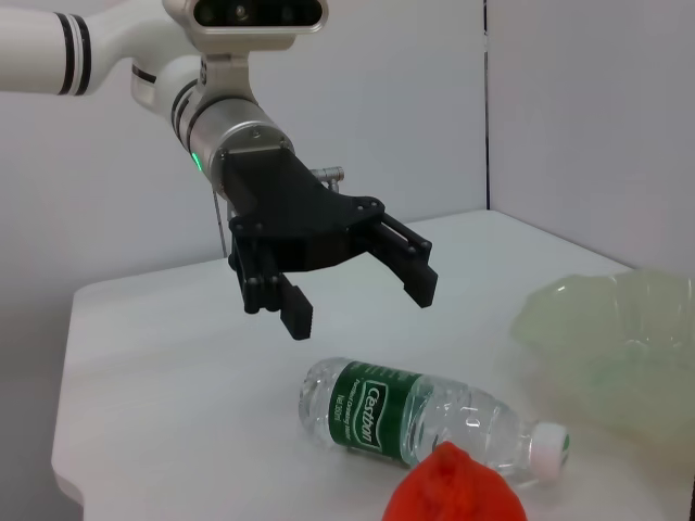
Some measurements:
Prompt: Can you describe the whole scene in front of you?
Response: A white robot arm with a black gripper reaches over a white table with pale walls behind it. A clear plastic bottle lies on its side on the table, with a bright red object in front of it. A pale green, translucent bowl-like object is at the right.

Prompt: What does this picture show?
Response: It shows a robot arm with a black gripper above a white table holding a plastic bottle, a red object and a pale green translucent dish.

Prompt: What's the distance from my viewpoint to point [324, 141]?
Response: approx. 35.3 inches

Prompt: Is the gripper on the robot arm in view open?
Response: Yes, its black fingers are spread apart.

